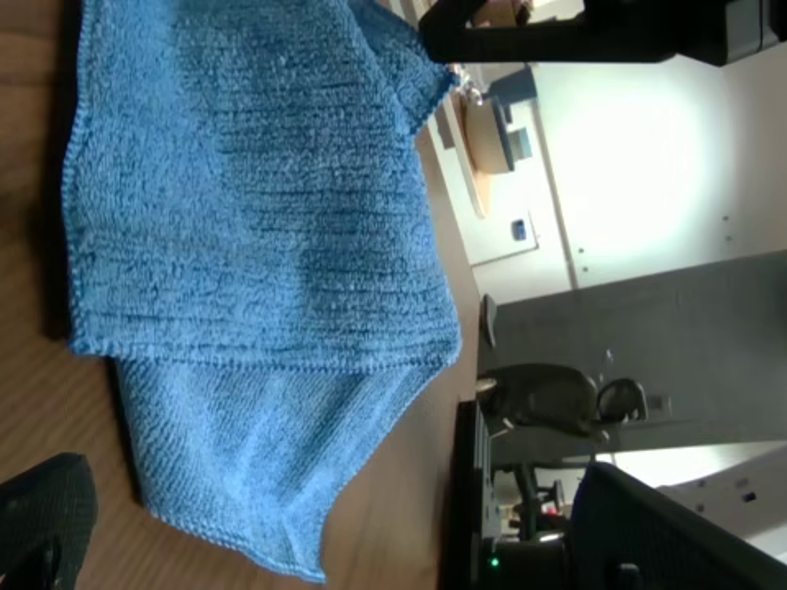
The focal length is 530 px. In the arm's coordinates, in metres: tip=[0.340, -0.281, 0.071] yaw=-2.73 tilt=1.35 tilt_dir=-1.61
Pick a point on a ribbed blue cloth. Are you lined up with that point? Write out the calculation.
Ribbed blue cloth: at (263, 302)
Going straight down, the gripper lands at: (23, 522)
Offset right in the image ~ 0.040 m
Offset up in the image ~ 0.077 m
Image right, in the arm's axes = (cos(yaw), sin(yaw)) = (cos(-2.73), sin(-2.73)) = (-0.916, -0.400)
Image up, in the arm's axes = (-sin(yaw), cos(yaw)) = (0.400, -0.916)
Move = offset right * image right + offset up * image up = 0.040 * (-0.916, -0.400) + 0.077 * (0.400, -0.916) = (-0.006, -0.087) m
New position = tip + move = (0.340, -0.281) + (-0.006, -0.087) = (0.334, -0.368) m
Distance to move = sqrt((-0.006)**2 + (-0.087)**2) = 0.087 m
Lined up (within 0.02 m)? 0.087 >= 0.02, so no
